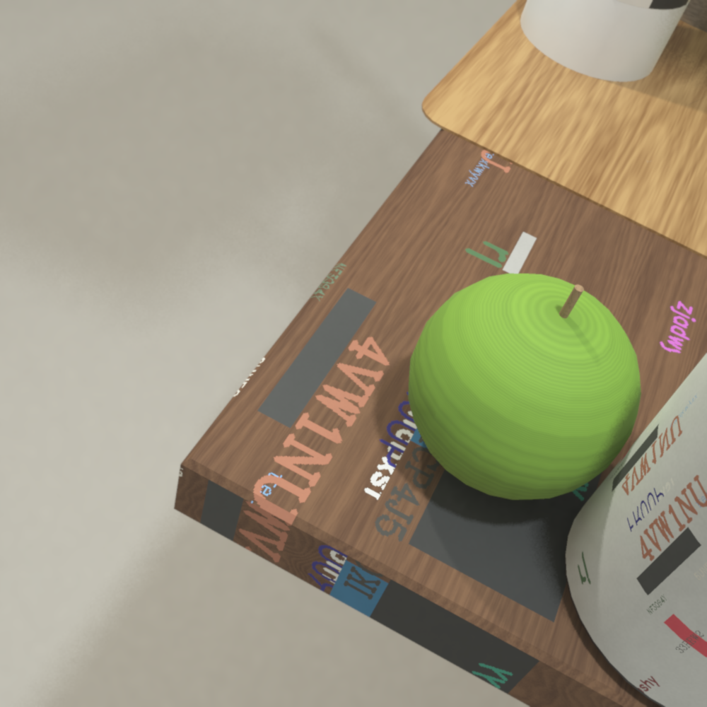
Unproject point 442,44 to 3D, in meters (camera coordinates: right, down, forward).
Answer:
(0.188, -0.655, 1.874)

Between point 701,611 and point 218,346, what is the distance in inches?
40.45

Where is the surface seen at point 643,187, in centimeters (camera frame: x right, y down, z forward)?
(12.9, -7.4, 39.4)

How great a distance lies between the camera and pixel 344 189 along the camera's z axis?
147.7cm

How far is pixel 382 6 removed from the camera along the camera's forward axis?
6.314ft

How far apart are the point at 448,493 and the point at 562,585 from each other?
0.041 metres

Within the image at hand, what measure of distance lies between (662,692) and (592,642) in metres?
0.021

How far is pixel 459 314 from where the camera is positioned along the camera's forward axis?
0.786 ft

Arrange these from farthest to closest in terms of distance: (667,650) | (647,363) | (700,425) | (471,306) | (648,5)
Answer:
(648,5) > (647,363) > (471,306) > (667,650) > (700,425)

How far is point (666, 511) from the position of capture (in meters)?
0.204

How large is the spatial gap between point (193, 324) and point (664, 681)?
1037 mm

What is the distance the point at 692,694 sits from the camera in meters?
0.220

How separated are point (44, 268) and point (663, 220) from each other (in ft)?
3.293

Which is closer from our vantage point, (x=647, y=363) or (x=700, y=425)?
(x=700, y=425)

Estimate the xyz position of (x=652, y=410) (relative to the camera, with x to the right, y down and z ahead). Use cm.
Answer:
(10.3, 2.0, 30.5)

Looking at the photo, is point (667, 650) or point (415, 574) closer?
point (667, 650)

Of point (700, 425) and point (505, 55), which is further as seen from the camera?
point (505, 55)

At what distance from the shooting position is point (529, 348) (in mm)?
226

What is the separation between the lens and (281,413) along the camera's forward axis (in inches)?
10.54

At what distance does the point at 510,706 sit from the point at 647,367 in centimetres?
74.4

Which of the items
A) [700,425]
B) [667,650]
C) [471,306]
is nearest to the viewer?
[700,425]

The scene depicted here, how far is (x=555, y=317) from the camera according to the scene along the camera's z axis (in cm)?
23.2

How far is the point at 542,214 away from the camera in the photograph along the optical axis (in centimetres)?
36.5
